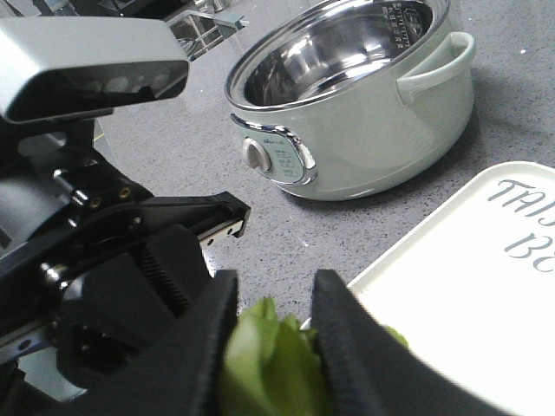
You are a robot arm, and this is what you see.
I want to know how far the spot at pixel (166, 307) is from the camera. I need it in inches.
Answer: 6.1
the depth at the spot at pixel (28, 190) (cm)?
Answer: 15.8
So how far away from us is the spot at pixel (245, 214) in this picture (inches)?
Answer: 9.3
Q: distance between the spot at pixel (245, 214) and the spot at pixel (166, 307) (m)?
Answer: 0.089
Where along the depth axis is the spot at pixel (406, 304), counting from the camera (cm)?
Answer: 33.3
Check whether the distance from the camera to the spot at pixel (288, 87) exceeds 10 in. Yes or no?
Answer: Yes
